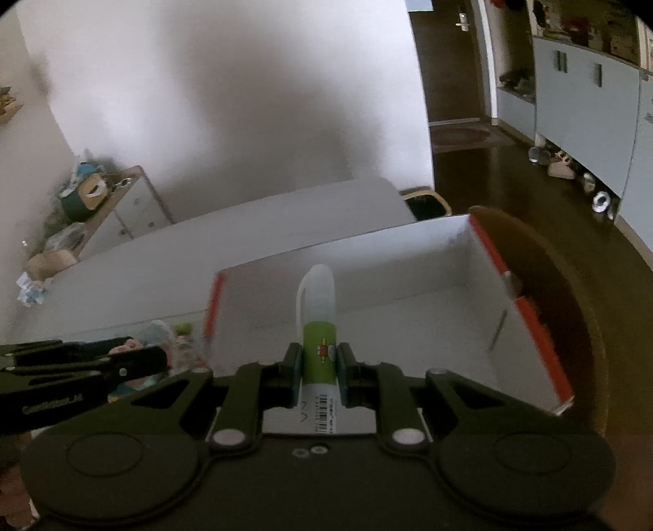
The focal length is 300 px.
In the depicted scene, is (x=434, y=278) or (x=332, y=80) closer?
(x=434, y=278)

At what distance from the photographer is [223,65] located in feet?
2.739

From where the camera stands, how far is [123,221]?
3.170 feet

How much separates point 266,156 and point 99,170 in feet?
2.424

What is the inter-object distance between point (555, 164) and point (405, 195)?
3.715 feet

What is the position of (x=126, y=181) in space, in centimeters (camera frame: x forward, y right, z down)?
(103.8, -77.8, -42.8)

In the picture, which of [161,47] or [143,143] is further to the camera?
[143,143]

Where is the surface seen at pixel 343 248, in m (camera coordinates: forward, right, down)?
(0.297, 0.026, -0.036)

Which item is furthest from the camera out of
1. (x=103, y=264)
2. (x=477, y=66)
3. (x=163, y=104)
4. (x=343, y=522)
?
(x=477, y=66)

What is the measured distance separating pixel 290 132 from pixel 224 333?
0.980 metres

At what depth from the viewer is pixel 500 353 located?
0.243 meters

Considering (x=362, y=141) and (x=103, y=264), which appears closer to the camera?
(x=103, y=264)

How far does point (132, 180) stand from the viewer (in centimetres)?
104.5

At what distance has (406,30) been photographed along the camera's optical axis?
0.759 m

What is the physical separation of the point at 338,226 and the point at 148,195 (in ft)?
3.423

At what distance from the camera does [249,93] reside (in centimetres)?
92.5

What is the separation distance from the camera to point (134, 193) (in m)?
1.044

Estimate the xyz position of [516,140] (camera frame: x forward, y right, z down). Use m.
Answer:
(1.733, 1.465, -1.068)

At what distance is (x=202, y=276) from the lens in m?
0.479

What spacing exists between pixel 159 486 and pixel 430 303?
32.1 centimetres

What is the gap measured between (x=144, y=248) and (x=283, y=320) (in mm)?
452

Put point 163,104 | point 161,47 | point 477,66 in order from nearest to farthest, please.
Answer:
1. point 161,47
2. point 163,104
3. point 477,66

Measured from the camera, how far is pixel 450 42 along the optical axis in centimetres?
157.1
